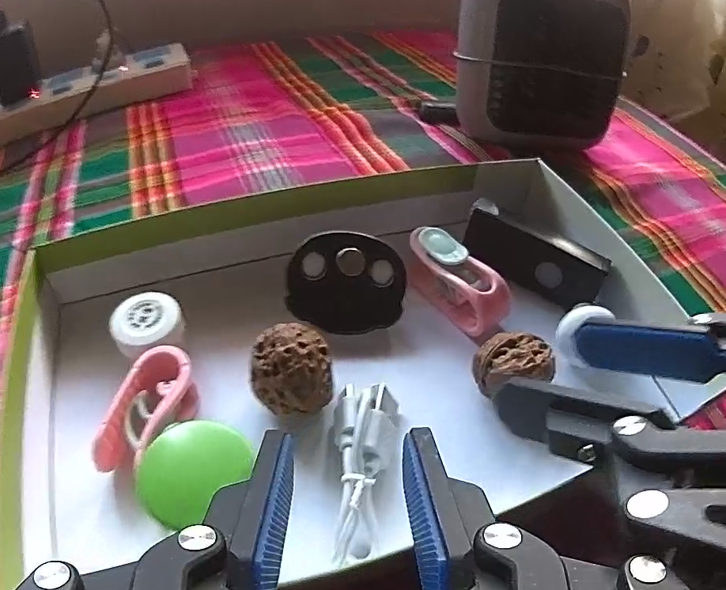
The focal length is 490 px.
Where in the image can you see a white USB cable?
(359, 470)

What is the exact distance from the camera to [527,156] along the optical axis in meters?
0.308

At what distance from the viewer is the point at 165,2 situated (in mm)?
428

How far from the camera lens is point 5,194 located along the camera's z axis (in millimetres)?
260

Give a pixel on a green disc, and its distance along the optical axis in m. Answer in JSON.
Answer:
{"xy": [193, 470], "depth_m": 0.115}

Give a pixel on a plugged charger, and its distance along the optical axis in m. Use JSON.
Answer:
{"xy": [13, 62], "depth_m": 0.296}

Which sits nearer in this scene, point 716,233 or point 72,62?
point 716,233

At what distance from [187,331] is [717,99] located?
84.5cm

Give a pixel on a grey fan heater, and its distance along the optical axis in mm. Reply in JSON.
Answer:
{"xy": [545, 51], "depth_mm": 261}

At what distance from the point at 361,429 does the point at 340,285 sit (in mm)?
59

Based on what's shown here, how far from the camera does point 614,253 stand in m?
0.194

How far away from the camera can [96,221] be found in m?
0.236

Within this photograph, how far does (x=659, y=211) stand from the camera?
0.282m

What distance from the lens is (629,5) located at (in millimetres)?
249

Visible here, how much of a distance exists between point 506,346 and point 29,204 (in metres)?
0.282

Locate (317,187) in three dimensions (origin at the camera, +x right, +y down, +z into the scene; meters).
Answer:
(-0.019, -0.045, 0.200)

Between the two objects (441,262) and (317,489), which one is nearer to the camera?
(317,489)

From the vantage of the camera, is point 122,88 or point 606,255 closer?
point 606,255

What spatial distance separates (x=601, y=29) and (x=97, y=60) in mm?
399

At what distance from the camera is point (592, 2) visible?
0.240 metres

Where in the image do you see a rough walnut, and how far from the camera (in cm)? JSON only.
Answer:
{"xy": [289, 365], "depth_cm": 14.7}

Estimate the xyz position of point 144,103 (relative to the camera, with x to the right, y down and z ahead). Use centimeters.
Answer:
(-17.9, -16.1, 35.3)
